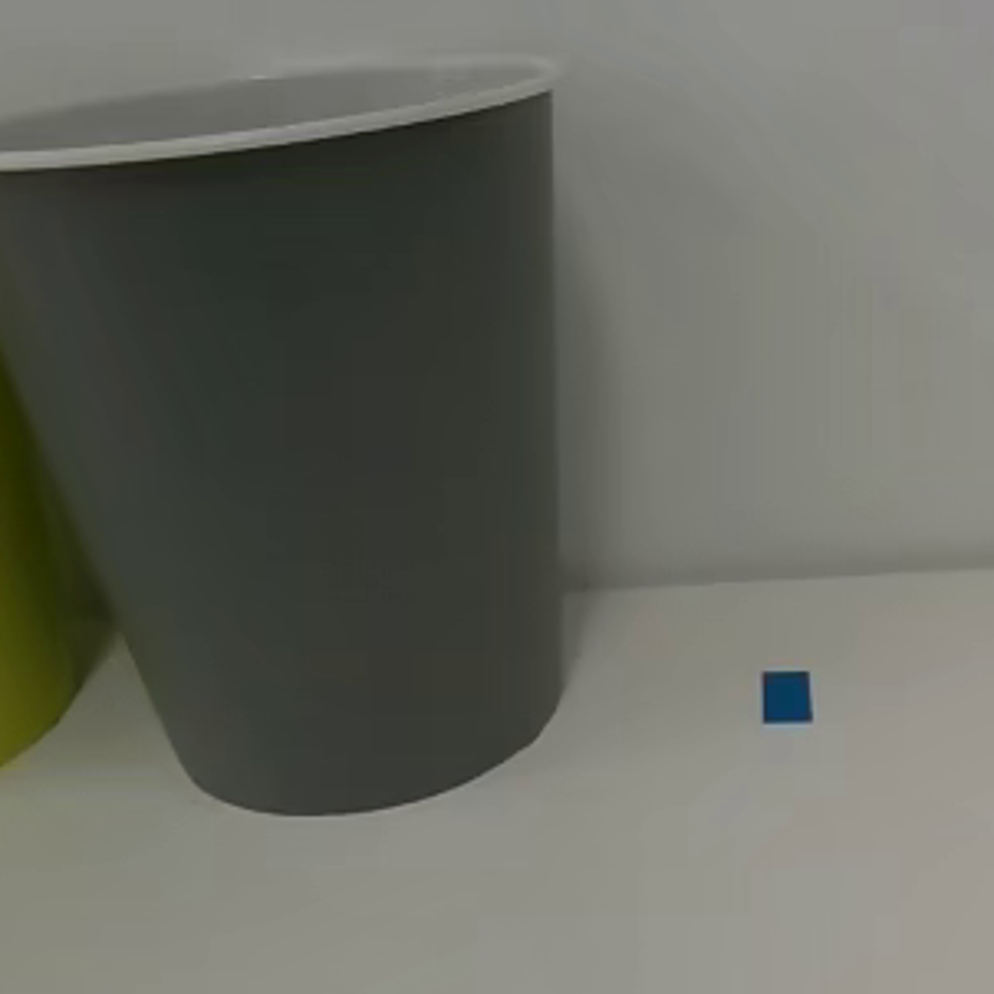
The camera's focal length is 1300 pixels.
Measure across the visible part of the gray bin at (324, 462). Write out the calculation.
True size: about 28.3 cm
Edge pixels: (222, 84), (254, 810)
Size in the image = sqrt((254 - 222)^2 + (810 - 84)^2) = 727 px
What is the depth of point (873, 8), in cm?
48.3
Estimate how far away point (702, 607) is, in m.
0.58
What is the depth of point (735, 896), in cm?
40.7
